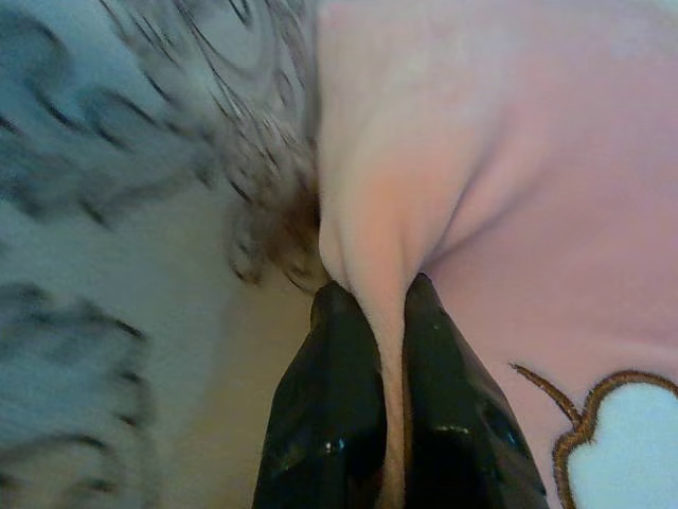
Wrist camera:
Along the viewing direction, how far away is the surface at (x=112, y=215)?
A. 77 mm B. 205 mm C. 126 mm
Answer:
A.
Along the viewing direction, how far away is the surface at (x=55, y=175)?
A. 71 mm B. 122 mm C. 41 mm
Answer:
A.
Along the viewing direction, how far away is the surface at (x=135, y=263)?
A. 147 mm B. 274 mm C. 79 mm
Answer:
C.
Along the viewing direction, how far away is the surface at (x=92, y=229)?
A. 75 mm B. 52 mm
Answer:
A.
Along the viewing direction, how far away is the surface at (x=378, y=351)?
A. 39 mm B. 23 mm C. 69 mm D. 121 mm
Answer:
C.
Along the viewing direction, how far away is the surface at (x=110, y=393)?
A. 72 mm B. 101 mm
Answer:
A.
